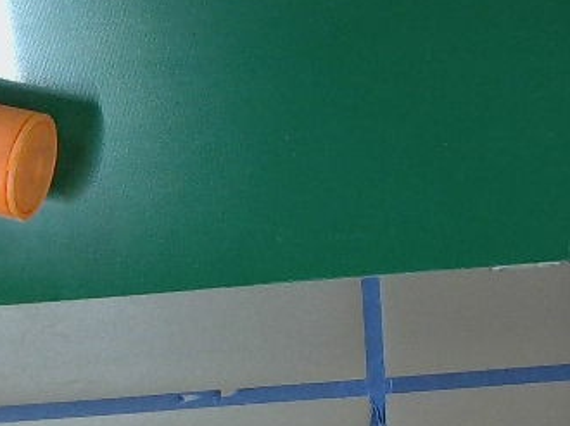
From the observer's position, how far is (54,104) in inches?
14.35

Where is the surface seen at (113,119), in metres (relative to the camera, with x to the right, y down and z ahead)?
(-0.075, -0.041, 0.363)

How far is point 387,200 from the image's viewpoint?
1.176 feet

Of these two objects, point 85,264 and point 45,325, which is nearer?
point 85,264

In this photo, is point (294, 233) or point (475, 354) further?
point (475, 354)

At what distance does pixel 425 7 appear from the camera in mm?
339

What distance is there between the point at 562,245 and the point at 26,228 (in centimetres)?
24.2

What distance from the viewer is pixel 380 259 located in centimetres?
36.4

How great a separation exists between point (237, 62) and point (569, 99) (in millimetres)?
146

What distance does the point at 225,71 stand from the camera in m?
0.353

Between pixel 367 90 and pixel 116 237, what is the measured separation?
13.0 cm

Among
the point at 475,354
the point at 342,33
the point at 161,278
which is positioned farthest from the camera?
the point at 475,354

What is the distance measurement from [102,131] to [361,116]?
114mm

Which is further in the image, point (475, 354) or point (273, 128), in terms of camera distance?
point (475, 354)

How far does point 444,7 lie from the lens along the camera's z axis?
0.338m

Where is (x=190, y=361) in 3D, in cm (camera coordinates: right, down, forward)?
(-5.2, 8.2, 45.8)

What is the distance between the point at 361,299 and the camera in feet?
1.448

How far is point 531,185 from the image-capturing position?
13.84 inches

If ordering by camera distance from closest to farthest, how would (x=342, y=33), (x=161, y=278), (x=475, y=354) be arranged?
(x=342, y=33) < (x=161, y=278) < (x=475, y=354)

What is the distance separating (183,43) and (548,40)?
158 mm

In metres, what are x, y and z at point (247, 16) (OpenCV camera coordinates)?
(-0.016, -0.084, 0.347)

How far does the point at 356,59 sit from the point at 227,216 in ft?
0.298

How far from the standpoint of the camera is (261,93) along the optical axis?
0.354 m
